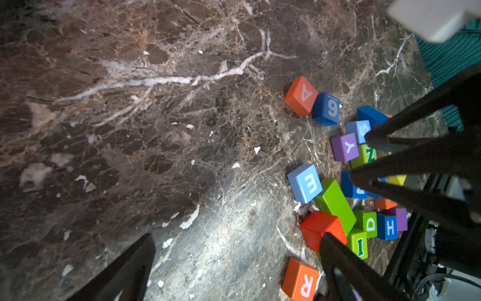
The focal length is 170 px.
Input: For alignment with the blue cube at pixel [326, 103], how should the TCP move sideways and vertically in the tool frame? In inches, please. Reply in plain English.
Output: The horizontal and vertical correction to target the blue cube at pixel [326, 103] is 4.2 inches right and 1.5 inches up.
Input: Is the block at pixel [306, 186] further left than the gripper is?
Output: No
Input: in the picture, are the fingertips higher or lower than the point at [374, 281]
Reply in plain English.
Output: The fingertips are higher in the picture.
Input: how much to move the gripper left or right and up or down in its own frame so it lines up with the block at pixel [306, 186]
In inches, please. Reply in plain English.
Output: The in-plane displacement from the gripper axis to the block at pixel [306, 186] amounts to 2.9 inches right and 1.1 inches down.
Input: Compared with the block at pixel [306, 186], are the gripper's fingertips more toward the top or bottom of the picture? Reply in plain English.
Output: The gripper's fingertips are nearer the bottom of the picture than the block at pixel [306, 186].
